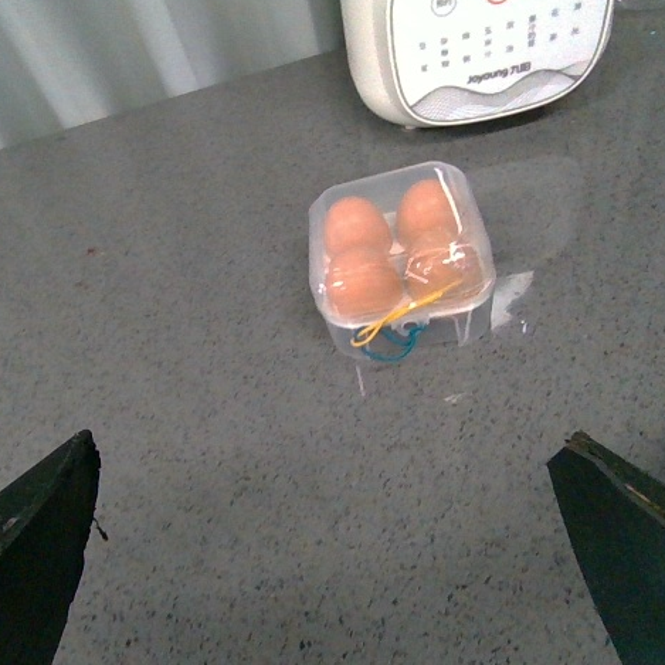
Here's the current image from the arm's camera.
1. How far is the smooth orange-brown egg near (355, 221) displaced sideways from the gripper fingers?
3.9 cm right
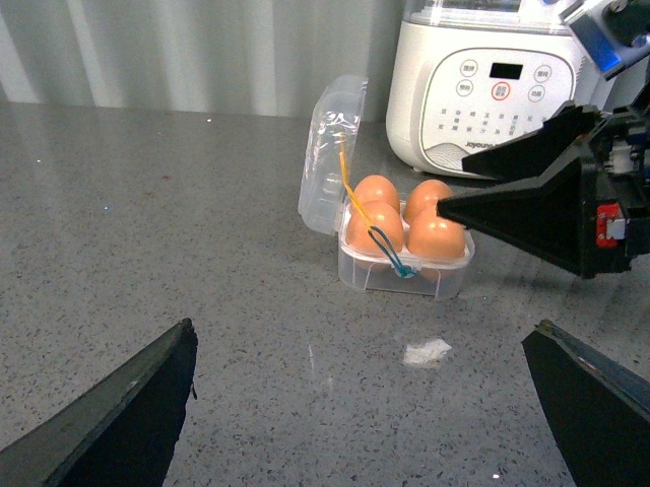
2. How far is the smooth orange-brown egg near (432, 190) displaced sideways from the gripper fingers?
7.9 cm right
